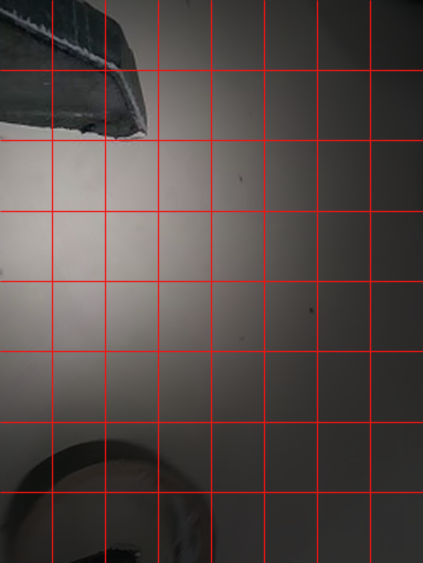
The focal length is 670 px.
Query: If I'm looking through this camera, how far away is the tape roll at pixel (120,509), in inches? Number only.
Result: 6.3
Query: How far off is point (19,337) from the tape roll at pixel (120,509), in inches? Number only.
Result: 1.9
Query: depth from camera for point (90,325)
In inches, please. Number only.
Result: 6.3
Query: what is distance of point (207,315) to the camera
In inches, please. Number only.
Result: 6.8
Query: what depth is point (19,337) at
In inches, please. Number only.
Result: 6.0
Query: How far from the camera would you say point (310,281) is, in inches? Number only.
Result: 7.3
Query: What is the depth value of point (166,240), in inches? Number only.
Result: 6.6
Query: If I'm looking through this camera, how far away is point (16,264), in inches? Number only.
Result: 6.0
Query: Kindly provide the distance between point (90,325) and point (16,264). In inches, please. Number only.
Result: 0.9
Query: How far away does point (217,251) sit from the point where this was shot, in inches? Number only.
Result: 6.8
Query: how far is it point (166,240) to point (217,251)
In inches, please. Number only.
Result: 0.6
